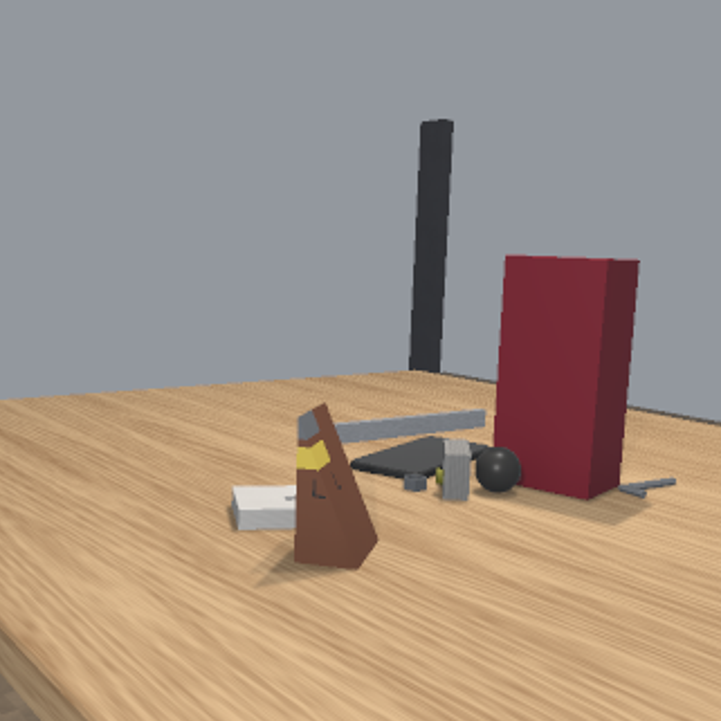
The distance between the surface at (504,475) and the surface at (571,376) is 101 mm.
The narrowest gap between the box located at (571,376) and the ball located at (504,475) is 13 mm.
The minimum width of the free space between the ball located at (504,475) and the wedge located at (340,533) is 159 mm.
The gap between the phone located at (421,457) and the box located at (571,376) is 45 mm.
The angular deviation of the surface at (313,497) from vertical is 1°.
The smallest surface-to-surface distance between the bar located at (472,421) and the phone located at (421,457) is 38 mm.
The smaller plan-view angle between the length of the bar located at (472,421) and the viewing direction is 53°.
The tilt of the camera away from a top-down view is 83°.
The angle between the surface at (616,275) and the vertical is 0°.
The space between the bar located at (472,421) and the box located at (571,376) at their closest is 170 mm.
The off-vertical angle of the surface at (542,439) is 0°.
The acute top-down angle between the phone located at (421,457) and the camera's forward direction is 33°.
